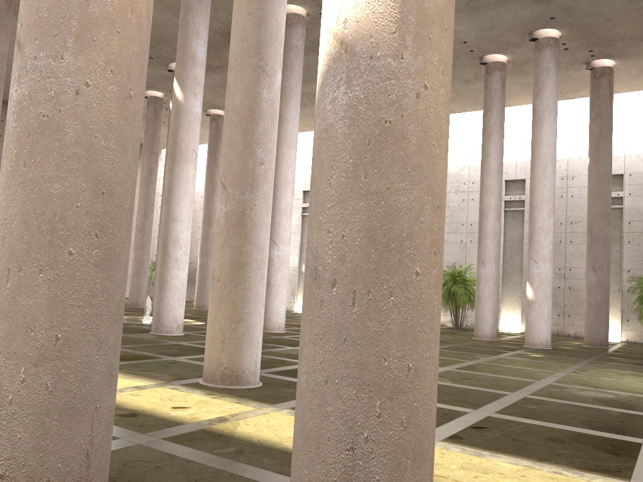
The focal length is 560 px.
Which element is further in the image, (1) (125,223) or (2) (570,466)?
(2) (570,466)

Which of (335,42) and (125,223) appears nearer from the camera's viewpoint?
(335,42)

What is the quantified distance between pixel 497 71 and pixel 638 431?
16797 millimetres

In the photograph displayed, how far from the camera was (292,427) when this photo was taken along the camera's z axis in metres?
5.61

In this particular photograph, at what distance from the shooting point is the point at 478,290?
20.2 metres

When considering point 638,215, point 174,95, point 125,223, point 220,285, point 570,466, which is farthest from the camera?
point 638,215

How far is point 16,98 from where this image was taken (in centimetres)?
331

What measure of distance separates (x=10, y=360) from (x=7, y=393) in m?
0.18

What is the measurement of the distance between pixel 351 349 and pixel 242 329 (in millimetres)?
4990

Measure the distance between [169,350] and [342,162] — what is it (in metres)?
9.12

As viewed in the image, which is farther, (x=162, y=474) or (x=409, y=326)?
(x=162, y=474)

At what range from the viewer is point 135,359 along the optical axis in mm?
9617

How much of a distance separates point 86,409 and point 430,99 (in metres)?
2.65

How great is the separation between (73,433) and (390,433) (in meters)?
1.82

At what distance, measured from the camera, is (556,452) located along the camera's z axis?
17.5 ft

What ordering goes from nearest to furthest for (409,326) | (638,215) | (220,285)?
(409,326) < (220,285) < (638,215)

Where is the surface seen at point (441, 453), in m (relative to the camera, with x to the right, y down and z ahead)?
(1.08, 1.92, 5.03)

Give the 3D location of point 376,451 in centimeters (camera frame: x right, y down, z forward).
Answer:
(27, 105, 278)

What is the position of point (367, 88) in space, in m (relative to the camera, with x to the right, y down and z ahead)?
(0.24, -0.81, 2.96)

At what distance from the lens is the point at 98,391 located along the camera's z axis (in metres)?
3.34

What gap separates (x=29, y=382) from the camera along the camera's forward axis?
311 cm

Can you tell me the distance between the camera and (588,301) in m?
20.1

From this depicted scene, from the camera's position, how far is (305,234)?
33828 millimetres
